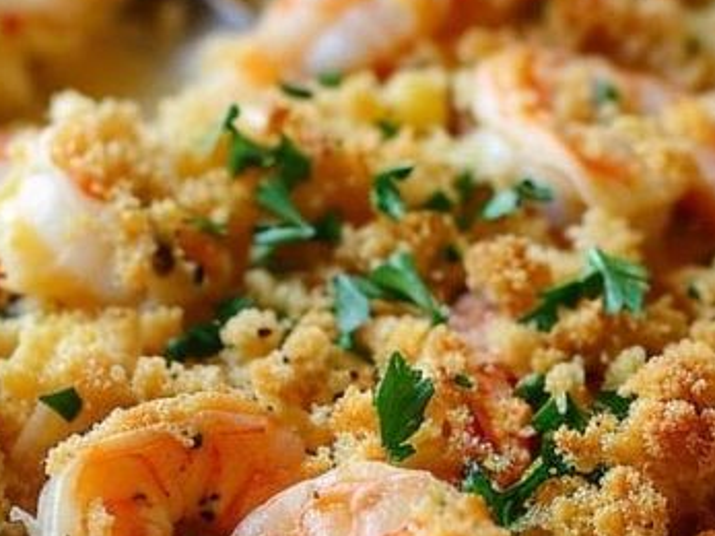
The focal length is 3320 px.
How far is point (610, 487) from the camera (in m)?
0.416
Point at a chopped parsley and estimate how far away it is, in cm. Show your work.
Position in the image: (594, 283)
Opposite edges: (522, 316), (648, 271)
Span in pixels = √((648 - 522)² + (316 - 271)²) = 134 px
Actual span ≈ 1.8 cm
Depth = focal length · actual span / span in pixels = 3320 · 1.8 / 134 = 44.6 cm
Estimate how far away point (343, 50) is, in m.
0.494
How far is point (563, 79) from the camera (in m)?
0.478
